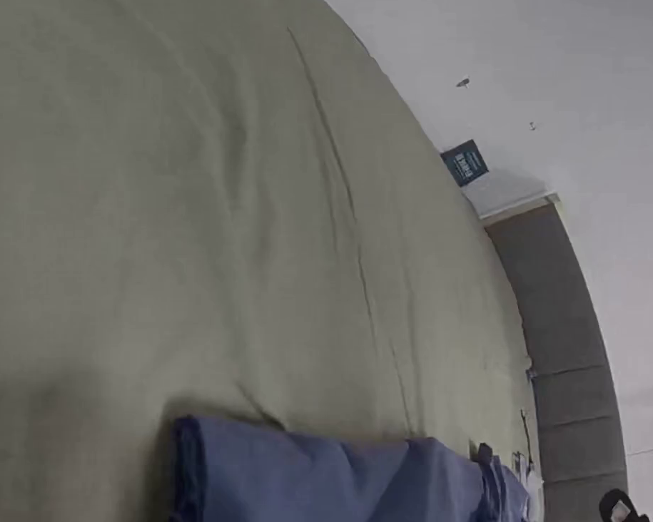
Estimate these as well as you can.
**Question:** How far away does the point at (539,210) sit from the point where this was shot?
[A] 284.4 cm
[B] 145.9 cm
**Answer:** B

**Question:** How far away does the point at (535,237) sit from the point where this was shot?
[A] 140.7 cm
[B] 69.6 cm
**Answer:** A

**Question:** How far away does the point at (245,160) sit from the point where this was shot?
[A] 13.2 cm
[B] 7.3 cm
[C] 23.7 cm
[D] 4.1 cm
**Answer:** C

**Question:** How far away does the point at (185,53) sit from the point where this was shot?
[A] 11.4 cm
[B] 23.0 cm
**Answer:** B

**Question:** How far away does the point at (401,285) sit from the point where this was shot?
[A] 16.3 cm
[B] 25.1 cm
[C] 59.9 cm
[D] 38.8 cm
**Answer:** D

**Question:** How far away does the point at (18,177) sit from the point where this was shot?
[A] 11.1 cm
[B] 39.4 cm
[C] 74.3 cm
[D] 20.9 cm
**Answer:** A

